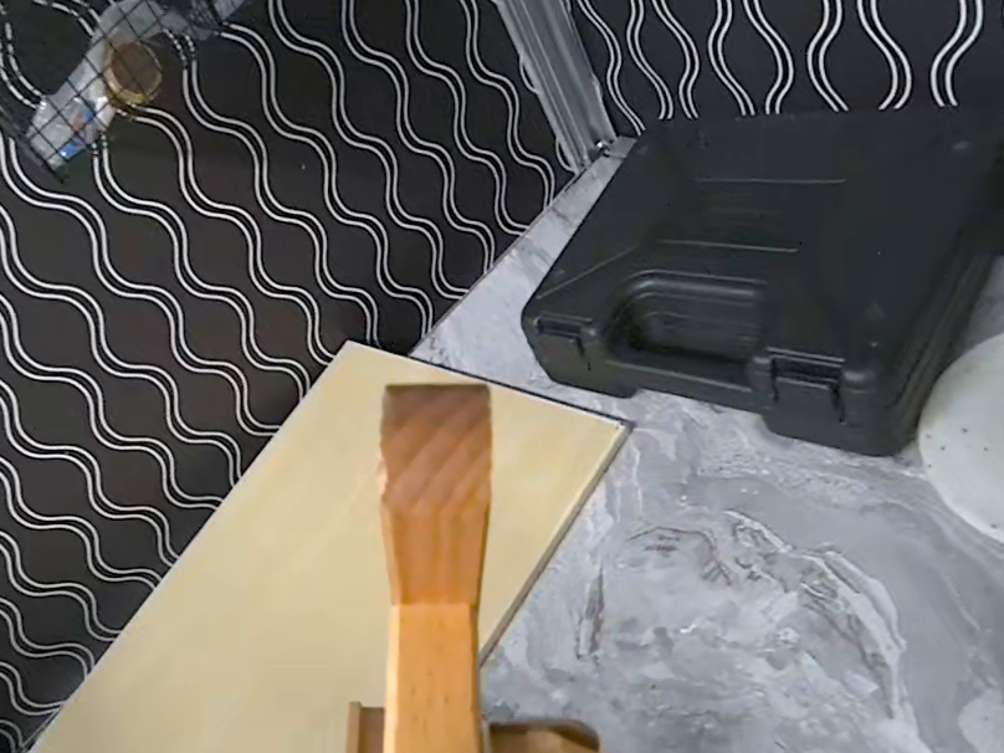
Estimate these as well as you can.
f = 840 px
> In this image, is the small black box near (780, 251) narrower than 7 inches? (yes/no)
No.
